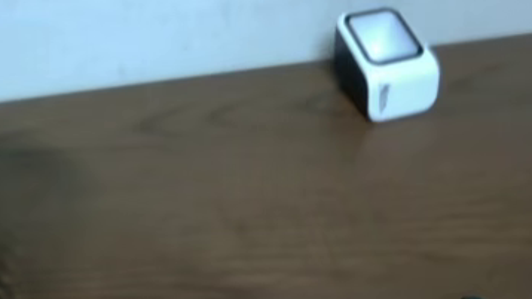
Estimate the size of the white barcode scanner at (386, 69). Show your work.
Actual size ≈ 13.4 cm
Endpoints: (378, 9), (394, 117)
Size in the image = √((394 - 378)² + (117 - 9)²) = 109 px
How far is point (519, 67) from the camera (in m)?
0.624
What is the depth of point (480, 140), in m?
0.522
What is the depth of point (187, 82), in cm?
65.6
